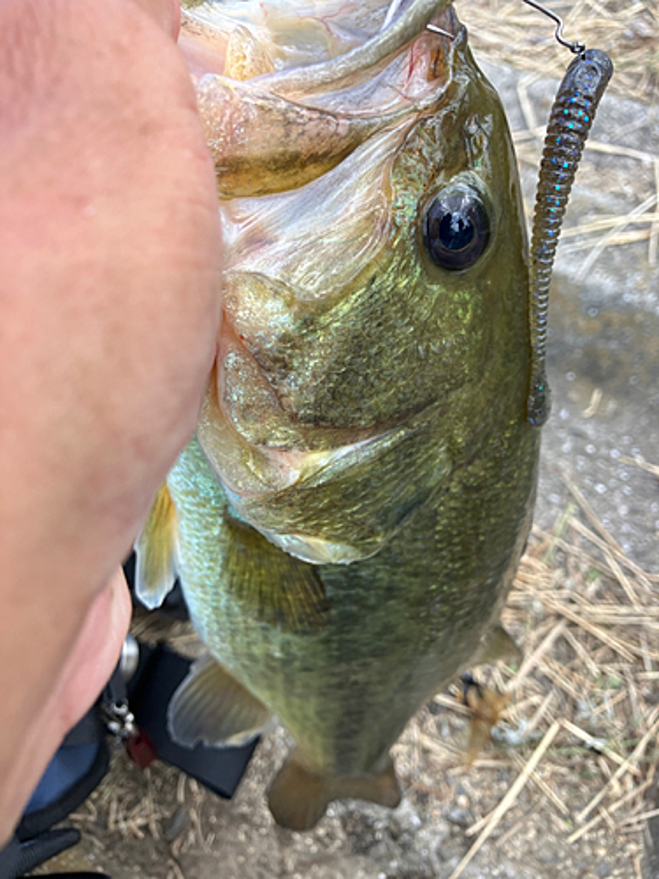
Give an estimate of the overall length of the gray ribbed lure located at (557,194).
7.2 cm
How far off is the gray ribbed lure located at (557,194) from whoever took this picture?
20.1 cm
